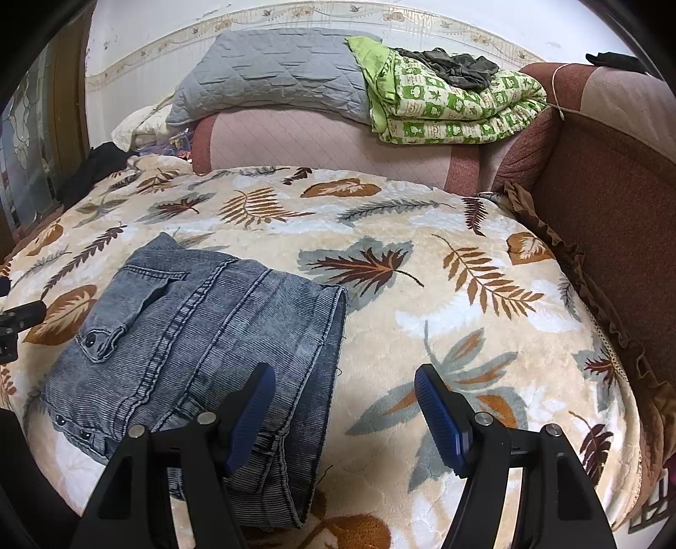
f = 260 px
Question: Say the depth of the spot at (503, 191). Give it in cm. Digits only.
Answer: 51.5

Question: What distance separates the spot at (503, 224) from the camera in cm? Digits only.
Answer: 46.6

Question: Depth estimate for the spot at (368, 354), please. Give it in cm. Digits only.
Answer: 21.9

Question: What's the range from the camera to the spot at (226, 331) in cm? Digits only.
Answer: 16.5

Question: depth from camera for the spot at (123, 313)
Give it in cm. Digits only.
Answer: 17.2

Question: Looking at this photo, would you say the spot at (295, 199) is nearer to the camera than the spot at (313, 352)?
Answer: no

